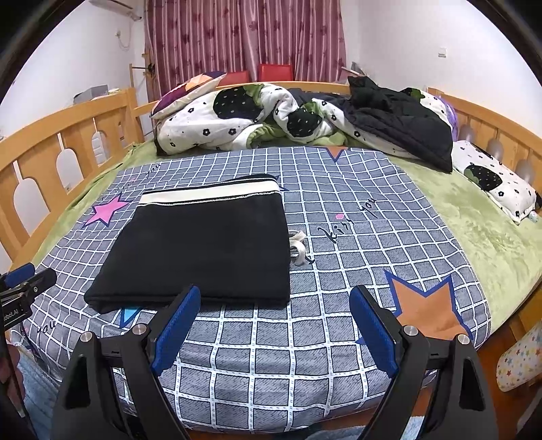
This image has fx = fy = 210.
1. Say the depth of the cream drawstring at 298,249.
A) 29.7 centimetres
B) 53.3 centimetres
A
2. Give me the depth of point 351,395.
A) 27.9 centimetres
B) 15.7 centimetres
B
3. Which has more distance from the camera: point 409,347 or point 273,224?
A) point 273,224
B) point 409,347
A
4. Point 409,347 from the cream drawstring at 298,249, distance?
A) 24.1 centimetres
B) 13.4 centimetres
A
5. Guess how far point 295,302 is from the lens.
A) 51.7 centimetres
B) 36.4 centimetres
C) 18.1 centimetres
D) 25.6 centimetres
D
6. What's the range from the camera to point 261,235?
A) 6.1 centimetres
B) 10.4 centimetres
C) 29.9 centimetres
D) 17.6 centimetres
C
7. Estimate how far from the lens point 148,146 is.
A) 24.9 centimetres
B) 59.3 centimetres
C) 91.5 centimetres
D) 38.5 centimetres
C
